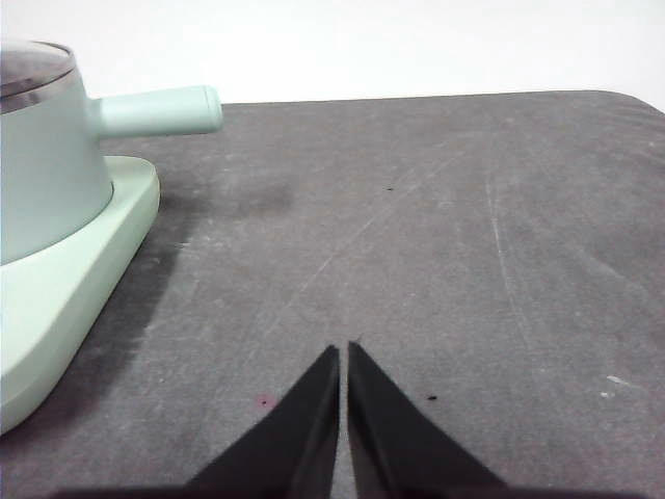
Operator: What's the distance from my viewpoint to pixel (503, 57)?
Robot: 66.0 cm
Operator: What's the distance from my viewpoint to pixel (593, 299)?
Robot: 31.4 cm
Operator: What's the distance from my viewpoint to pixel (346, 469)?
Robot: 21.9 cm
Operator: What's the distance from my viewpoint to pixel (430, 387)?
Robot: 25.7 cm
